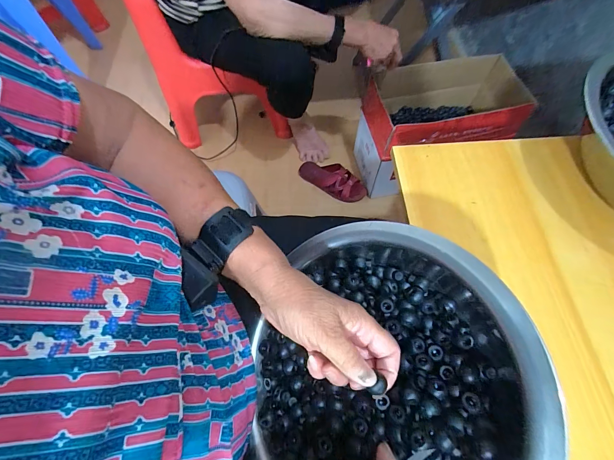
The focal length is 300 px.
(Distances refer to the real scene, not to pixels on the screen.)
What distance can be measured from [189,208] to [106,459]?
0.591 feet

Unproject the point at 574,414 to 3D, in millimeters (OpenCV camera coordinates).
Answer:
(281, 194, 317)

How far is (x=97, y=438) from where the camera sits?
14.7 centimetres

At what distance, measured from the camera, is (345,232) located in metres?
0.34

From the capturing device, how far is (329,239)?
345mm

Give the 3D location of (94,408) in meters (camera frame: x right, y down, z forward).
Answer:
(-0.104, 0.088, 0.148)

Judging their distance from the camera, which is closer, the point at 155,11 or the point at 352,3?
the point at 155,11

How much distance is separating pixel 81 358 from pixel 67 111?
159mm

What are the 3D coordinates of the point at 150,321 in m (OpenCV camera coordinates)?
(-0.103, 0.060, 0.198)

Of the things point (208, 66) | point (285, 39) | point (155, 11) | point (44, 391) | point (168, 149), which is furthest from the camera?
point (208, 66)

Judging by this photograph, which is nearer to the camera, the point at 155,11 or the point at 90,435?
the point at 90,435

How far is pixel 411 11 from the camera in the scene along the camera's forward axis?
113.6 cm

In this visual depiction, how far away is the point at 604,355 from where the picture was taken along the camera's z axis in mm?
330

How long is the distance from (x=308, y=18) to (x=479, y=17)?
0.89 m

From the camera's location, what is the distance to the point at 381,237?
0.31 m

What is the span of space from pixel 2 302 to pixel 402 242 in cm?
28.4

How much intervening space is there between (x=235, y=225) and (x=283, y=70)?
0.56 meters

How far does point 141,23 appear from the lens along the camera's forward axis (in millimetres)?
765

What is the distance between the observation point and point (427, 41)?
39.35 inches

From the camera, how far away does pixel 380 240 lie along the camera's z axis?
311mm

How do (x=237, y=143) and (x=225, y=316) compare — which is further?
(x=237, y=143)

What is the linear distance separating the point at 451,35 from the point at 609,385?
130.5 cm

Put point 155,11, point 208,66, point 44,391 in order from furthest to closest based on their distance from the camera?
point 208,66 → point 155,11 → point 44,391
